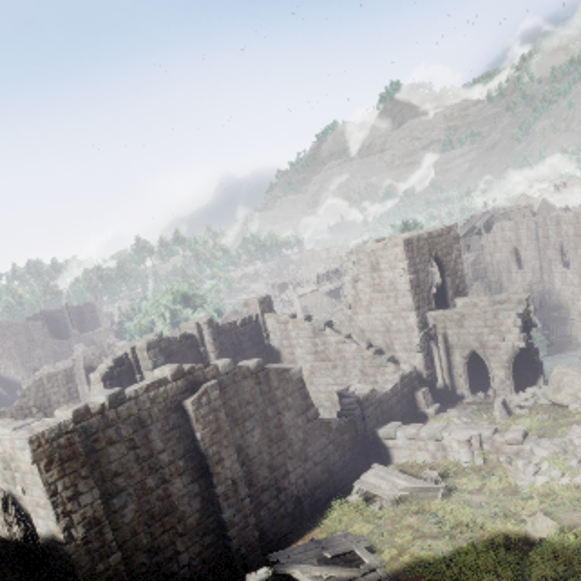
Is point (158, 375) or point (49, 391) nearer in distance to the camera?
point (158, 375)

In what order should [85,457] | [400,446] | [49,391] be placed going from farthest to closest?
[49,391] → [400,446] → [85,457]

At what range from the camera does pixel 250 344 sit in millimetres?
34490

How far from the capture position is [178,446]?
59.0 feet

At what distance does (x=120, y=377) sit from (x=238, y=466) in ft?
34.7

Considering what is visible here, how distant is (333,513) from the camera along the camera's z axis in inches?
859

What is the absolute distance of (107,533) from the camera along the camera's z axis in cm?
1537

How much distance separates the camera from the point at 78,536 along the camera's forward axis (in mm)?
14738

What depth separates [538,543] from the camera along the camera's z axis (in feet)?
51.0

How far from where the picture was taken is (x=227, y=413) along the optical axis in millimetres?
19761

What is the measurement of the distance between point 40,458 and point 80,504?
65.8 inches

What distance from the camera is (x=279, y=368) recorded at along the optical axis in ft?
72.7

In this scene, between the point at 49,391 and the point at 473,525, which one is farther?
the point at 49,391

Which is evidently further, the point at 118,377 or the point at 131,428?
the point at 118,377

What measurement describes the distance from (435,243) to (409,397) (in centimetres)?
1071

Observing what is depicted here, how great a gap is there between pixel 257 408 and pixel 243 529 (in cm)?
437

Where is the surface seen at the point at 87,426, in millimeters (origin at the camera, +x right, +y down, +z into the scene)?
(-5510, 3812, 15841)

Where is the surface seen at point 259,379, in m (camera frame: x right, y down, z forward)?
(-1.10, 3.39, 21.24)

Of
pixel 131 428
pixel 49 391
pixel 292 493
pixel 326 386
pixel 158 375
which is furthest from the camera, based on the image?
pixel 49 391

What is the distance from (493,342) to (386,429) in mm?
10153

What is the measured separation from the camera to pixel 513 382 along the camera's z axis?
103 feet

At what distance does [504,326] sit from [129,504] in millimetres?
22405

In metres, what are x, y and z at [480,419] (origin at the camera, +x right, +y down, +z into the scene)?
(9.55, 6.51, 27.74)
